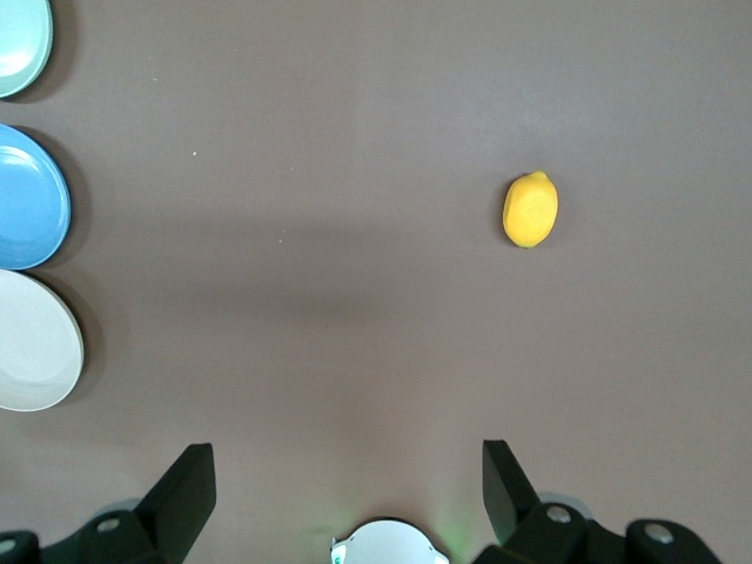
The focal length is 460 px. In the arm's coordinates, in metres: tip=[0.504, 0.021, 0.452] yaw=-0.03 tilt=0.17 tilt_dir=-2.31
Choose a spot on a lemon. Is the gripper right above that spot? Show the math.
Lemon: pixel (531, 206)
Going straight down, the gripper lands at: (405, 246)
Gap right in the image ≈ 0.148 m
Gap up in the image ≈ 0.056 m
Image right, in the arm's axes = (cos(yaw), sin(yaw)) = (cos(-0.03), sin(-0.03)) = (1.000, -0.030)
Image up, in the arm's axes = (-sin(yaw), cos(yaw)) = (0.030, 1.000)
Move = gap right * image right + gap up * image up = 0.148 * (1.000, -0.030) + 0.056 * (0.030, 1.000) = (0.150, 0.052) m
Target = tip + move = (0.504, 0.021) + (0.150, 0.052) = (0.654, 0.073) m
Length of the move = sqrt(0.150^2 + 0.052^2) = 0.159 m
Lined up (within 0.02 m)? 0.159 >= 0.02, so no
